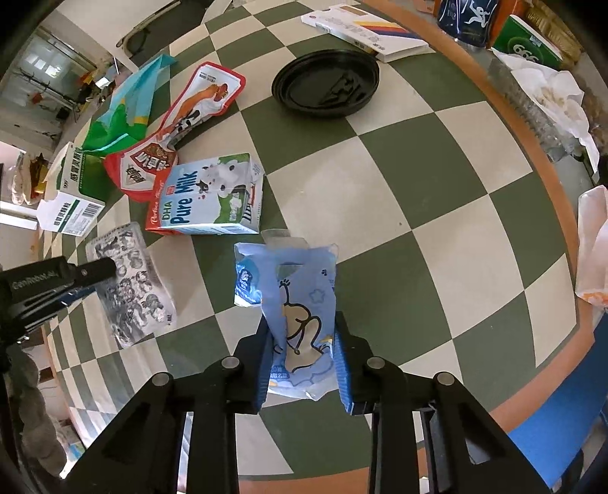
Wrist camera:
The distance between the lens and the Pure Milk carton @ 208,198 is 0.14 m.
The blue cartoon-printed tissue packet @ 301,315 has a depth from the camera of 0.11 m.
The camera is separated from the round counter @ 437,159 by 0.14 m.
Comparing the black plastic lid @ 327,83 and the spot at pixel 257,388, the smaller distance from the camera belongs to the spot at pixel 257,388.
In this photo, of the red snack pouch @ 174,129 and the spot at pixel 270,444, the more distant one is the red snack pouch @ 174,129.
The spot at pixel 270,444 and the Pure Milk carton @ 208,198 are 0.19 m apart.
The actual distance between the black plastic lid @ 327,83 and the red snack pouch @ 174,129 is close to 0.15 m.
